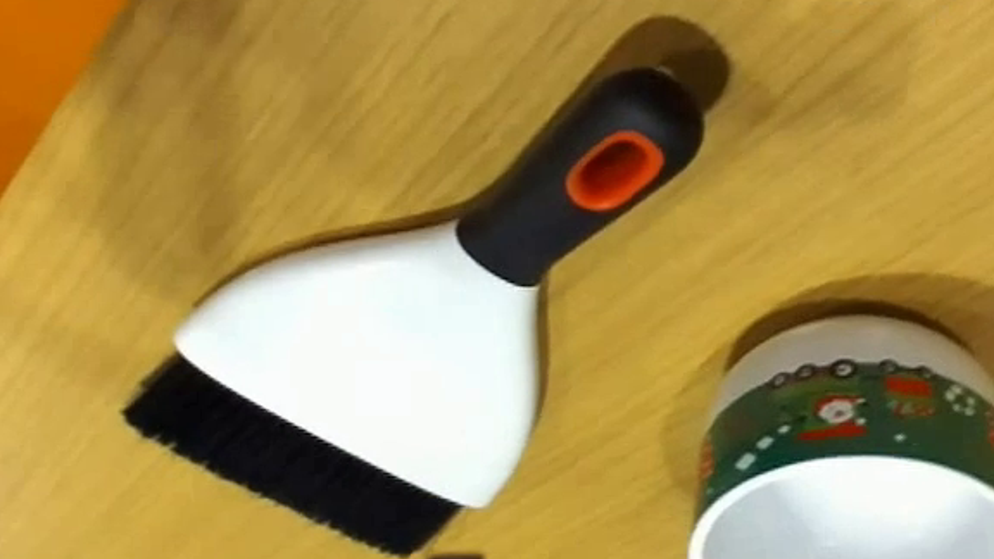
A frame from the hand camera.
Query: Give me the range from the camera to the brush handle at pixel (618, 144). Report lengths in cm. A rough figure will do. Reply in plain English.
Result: The brush handle at pixel (618, 144) sits 40 centimeters from the camera.
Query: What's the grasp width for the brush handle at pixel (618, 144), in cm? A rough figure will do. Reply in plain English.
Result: The width across the brush handle at pixel (618, 144) works out to 3 centimeters.
